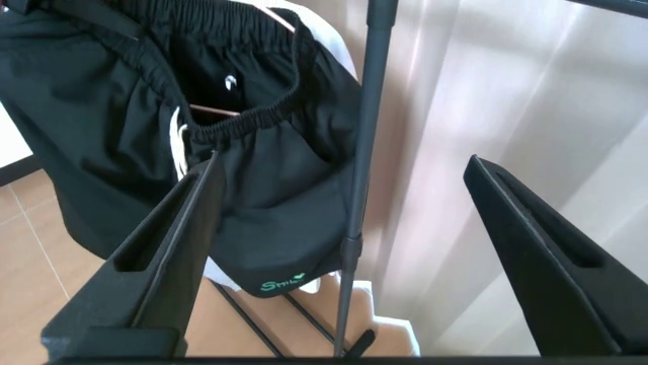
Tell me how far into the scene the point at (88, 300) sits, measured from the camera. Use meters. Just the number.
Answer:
0.078
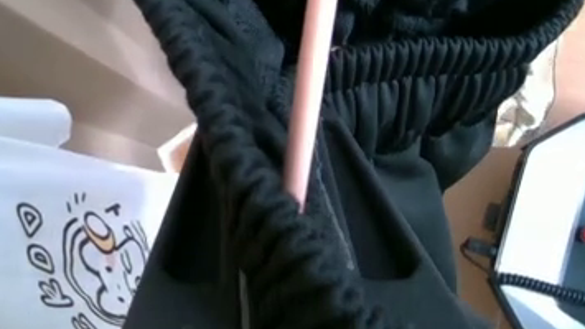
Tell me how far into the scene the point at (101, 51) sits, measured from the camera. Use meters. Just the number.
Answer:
0.837
